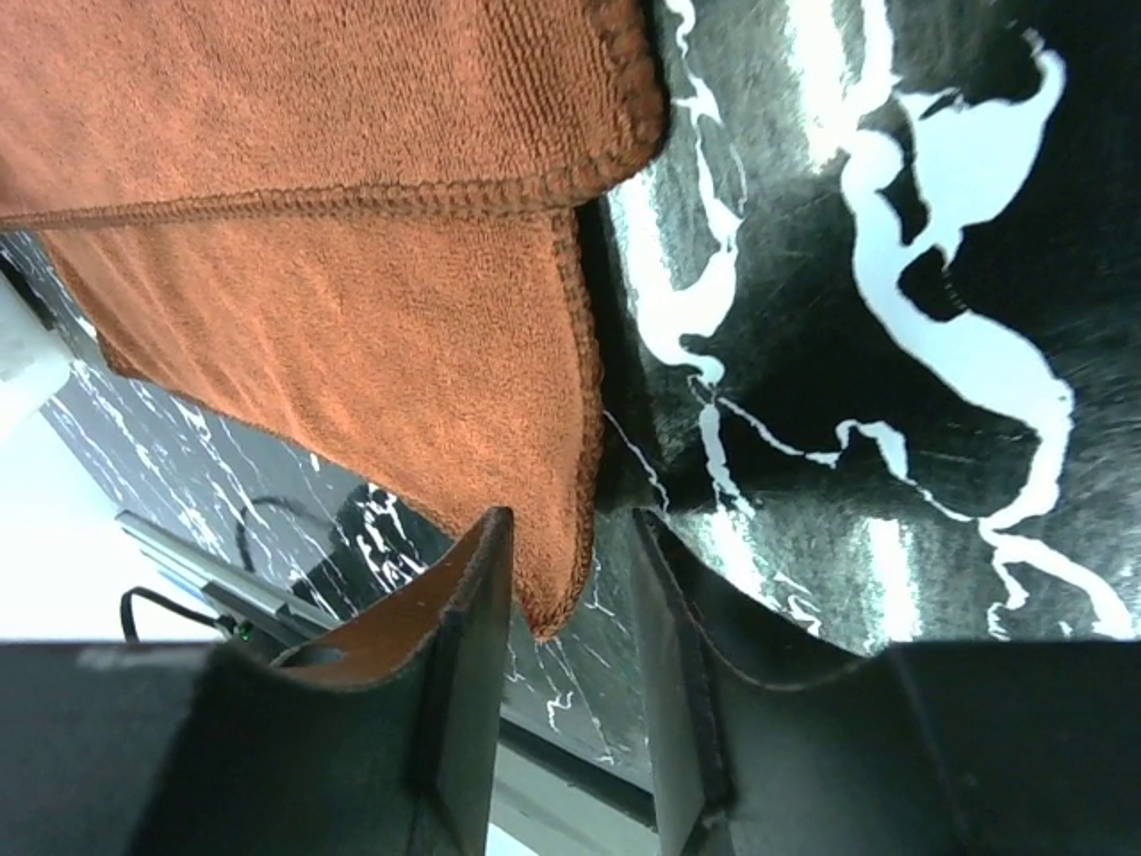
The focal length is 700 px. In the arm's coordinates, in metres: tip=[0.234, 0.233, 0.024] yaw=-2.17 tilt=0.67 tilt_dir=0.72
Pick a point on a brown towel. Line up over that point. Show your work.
Brown towel: at (303, 204)
Going straight down, the gripper lands at: (589, 506)
Offset right in the image: about -0.073 m
Offset up in the image: about 0.053 m
Image right, in the arm's axes = (cos(yaw), sin(yaw)) = (cos(-2.17), sin(-2.17)) = (-0.564, -0.826)
Image up, in the arm's axes = (-sin(yaw), cos(yaw)) = (0.826, -0.564)
Move = offset right * image right + offset up * image up = -0.073 * (-0.564, -0.826) + 0.053 * (0.826, -0.564) = (0.085, 0.030) m
New position = tip + move = (0.234, 0.233) + (0.085, 0.030) = (0.319, 0.263) m
Distance to move = sqrt(0.085^2 + 0.030^2) = 0.090 m
Lined up already (within 0.02 m)? 0.090 >= 0.02, so no
